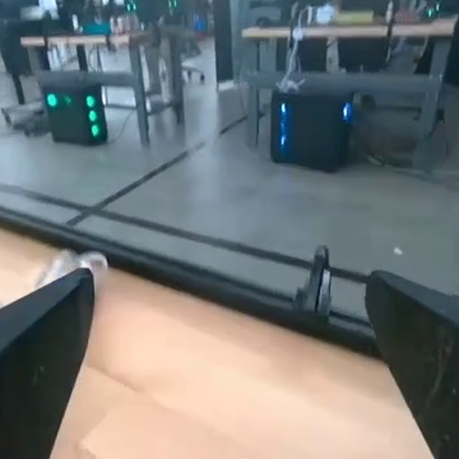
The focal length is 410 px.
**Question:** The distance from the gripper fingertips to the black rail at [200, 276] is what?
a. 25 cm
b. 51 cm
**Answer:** a. 25 cm

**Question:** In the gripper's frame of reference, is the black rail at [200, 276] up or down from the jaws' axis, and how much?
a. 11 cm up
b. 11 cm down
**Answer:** b. 11 cm down

